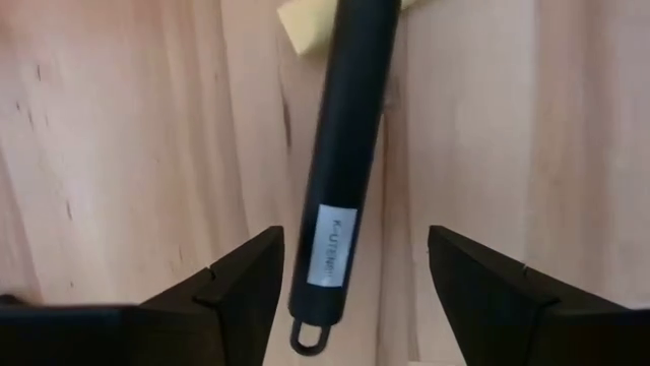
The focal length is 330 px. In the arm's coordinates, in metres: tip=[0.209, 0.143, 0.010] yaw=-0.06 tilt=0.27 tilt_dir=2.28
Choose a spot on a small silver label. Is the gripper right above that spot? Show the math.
Small silver label: pixel (335, 222)
Where the gripper would land: (357, 243)
Gap right in the image ~ -0.007 m
Gap up in the image ~ 0.008 m
Image right, in the arm's axes = (cos(yaw), sin(yaw)) = (cos(-0.06), sin(-0.06)) = (0.998, -0.060)
Image up, in the arm's axes = (-sin(yaw), cos(yaw)) = (0.060, 0.998)
Move = gap right * image right + gap up * image up = -0.007 * (0.998, -0.060) + 0.008 * (0.060, 0.998) = (-0.007, 0.008) m
Target = tip + move = (0.209, 0.143) + (-0.007, 0.008) = (0.202, 0.151) m
Distance to move = sqrt((-0.007)**2 + 0.008**2) = 0.011 m
Lined up (within 0.02 m)? 0.011 < 0.02, so yes
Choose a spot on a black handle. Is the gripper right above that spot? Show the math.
Black handle: pixel (367, 16)
Where the gripper would land: (357, 243)
Gap right in the image ~ 0.002 m
Gap up in the image ~ 0.070 m
Image right, in the arm's axes = (cos(yaw), sin(yaw)) = (cos(-0.06), sin(-0.06)) = (0.998, -0.060)
Image up, in the arm's axes = (-sin(yaw), cos(yaw)) = (0.060, 0.998)
Move = gap right * image right + gap up * image up = 0.002 * (0.998, -0.060) + 0.070 * (0.060, 0.998) = (0.006, 0.070) m
Target = tip + move = (0.209, 0.143) + (0.006, 0.070) = (0.215, 0.213) m
Distance to move = sqrt(0.006**2 + 0.070**2) = 0.070 m
Lined up (within 0.02 m)? 0.070 >= 0.02, so no
